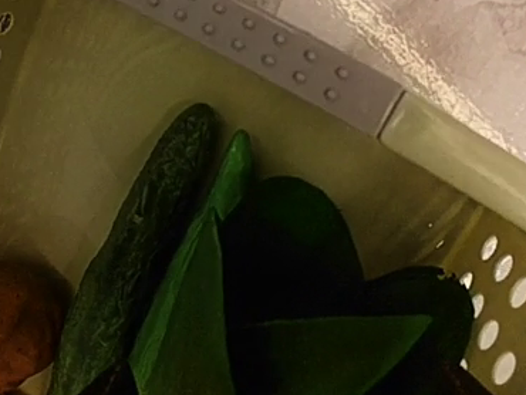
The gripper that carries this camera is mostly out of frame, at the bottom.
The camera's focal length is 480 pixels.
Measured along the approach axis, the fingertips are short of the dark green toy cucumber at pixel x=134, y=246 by 2.7 inches.
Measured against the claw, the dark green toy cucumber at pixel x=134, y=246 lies left.
